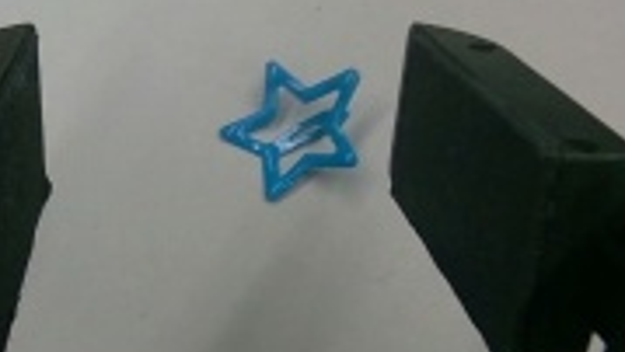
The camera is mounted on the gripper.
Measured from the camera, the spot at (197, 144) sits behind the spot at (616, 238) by eighty-four millimetres.
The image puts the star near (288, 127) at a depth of one hundred seventy millimetres.
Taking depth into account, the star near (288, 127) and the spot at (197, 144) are twenty millimetres apart.
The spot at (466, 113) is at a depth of ninety-four millimetres.
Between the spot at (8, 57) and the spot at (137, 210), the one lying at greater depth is the spot at (137, 210).
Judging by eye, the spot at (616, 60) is one hundred eighty-five millimetres from the camera.
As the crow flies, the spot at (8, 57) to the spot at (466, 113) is fifty-seven millimetres.
